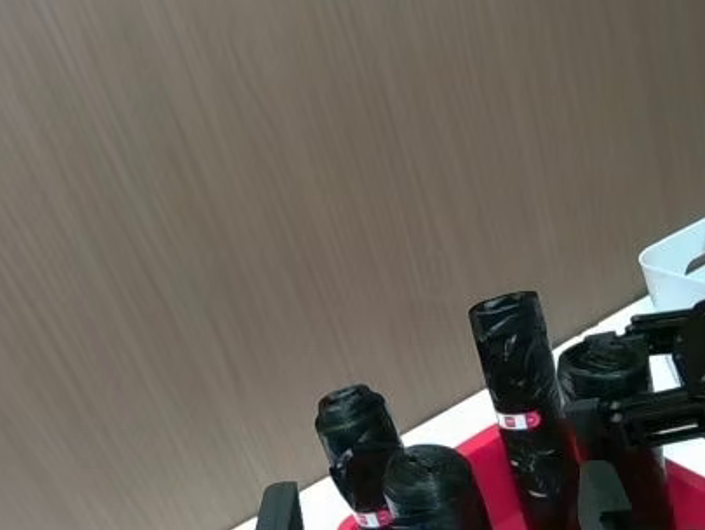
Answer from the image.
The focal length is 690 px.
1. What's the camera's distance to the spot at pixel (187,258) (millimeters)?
533 millimetres
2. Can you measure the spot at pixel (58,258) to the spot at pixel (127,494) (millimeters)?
190 millimetres
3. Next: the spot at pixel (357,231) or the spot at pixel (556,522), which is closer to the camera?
The spot at pixel (556,522)
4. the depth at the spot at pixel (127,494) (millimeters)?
546 millimetres
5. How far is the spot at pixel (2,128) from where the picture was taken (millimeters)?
474 millimetres
